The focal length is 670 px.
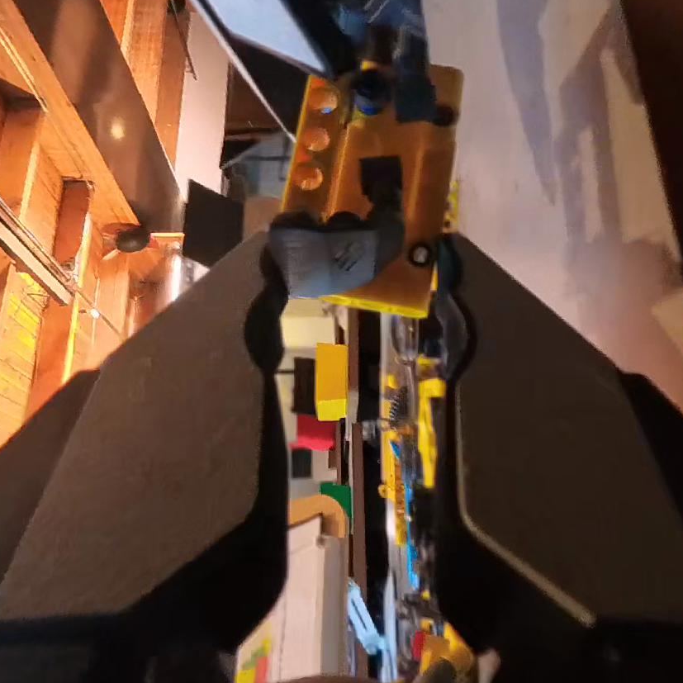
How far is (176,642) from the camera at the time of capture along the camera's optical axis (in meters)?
0.068

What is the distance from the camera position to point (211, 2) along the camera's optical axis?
12.8 cm

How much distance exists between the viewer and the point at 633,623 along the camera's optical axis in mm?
64

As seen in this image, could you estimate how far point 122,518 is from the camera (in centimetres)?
7.5

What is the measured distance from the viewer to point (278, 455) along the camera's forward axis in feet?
0.270

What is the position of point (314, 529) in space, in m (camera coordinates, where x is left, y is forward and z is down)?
(0.028, 0.713, 0.193)

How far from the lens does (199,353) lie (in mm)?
97

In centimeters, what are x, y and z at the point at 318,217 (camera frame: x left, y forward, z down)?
(0.5, 12.9, -2.5)

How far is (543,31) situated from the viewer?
0.528 feet

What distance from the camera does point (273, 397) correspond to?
90 millimetres

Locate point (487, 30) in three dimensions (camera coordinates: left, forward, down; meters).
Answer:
(-0.050, 0.220, -0.108)

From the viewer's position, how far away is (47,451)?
83 millimetres
